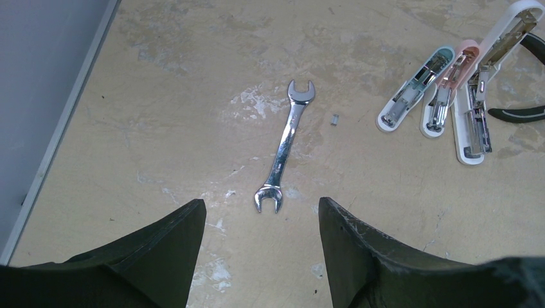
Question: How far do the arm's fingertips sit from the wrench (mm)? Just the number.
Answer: 178

